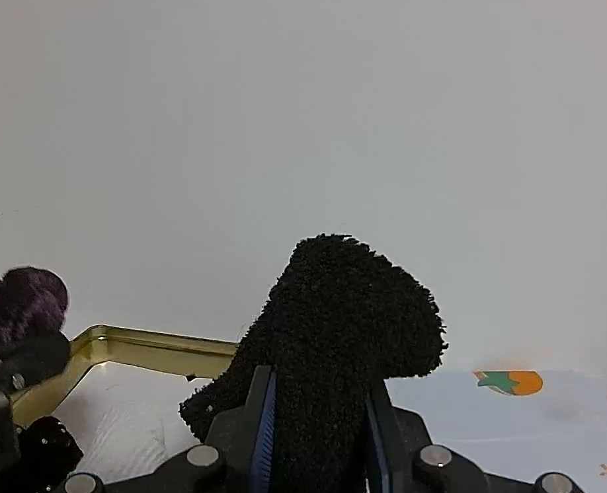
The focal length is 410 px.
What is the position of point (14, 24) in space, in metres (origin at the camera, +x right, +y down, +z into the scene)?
(-0.303, -0.242, 0.303)

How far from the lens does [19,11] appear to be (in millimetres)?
300

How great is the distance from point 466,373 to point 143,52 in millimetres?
476

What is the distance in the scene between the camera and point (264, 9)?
0.327 metres

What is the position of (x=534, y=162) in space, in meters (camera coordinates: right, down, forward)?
(0.245, -0.094, 0.381)

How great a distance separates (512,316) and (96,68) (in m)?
0.514

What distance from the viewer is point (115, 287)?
38.0cm

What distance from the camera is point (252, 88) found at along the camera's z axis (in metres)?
0.347

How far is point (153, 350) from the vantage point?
348mm

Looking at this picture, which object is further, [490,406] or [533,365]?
[533,365]

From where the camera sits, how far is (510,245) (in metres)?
0.402

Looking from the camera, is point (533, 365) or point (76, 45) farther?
point (533, 365)

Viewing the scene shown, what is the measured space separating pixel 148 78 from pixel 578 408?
1.808ft

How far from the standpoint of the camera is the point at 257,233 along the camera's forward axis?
1.248 feet

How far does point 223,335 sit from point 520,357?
0.353 meters

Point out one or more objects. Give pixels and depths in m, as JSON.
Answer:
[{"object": "tablecloth", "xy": [574, 453], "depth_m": 0.275}, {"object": "fuzzy black sock", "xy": [330, 367], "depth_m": 0.096}]

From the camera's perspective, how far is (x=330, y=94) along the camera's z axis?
1.157 feet

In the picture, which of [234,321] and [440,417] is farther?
[234,321]
